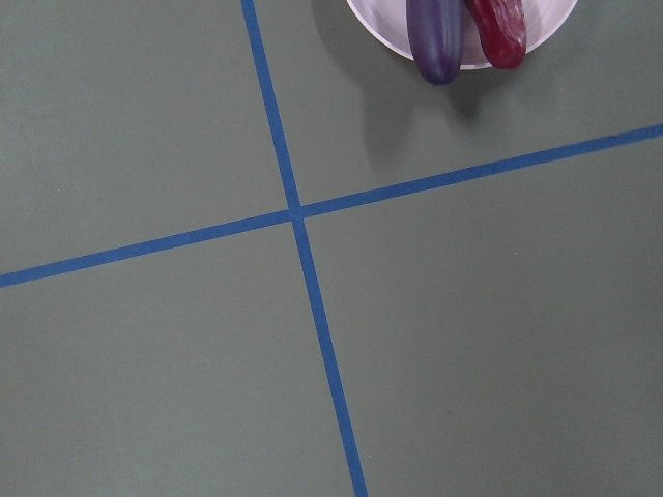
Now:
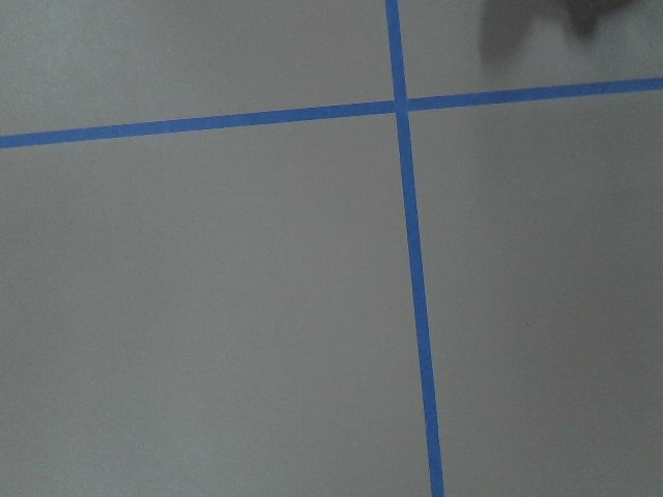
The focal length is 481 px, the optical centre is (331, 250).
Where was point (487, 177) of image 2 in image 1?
[390, 272]
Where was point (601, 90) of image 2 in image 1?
[491, 171]
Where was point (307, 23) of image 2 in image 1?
[192, 144]
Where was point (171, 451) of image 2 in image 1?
out of view
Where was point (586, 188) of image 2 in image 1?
[489, 270]
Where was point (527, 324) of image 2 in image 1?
[449, 412]
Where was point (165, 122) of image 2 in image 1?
[65, 262]
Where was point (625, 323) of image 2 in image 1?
[544, 398]
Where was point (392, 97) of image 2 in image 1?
[285, 207]
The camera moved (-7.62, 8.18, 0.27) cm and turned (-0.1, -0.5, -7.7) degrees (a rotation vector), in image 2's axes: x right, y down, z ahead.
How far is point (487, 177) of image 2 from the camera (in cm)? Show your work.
In image 1: (390, 272)
Lens distortion: small
Without the rotation = (390, 272) rotated by (0.1, 0.5, 7.7) degrees = (391, 279)
Shift in y = 279 - 177 = 102 px
Pixels from centre = 279 - 250 = 29 px
Depth = (focal length * move down - pixels from centre * move ahead) / shift = (481 * 8.18 - 29 * 0.27) / 102 = (3934.58 - 7.83) / 102 = 3926.75 / 102 = 38.5 cm
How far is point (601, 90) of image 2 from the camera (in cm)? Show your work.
In image 1: (491, 171)
Lens distortion: small
Without the rotation = (491, 171) rotated by (0.1, 0.5, 7.7) degrees = (505, 192)
Shift in y = 192 - 90 = 102 px
Pixels from centre = 192 - 250 = -58 px
Depth = (focal length * move down - pixels from centre * move ahead) / shift = (481 * 8.18 - (-58) * 0.27) / 102 = (3934.58 - (-15.66)) / 102 = 3950.24 / 102 = 38.7 cm
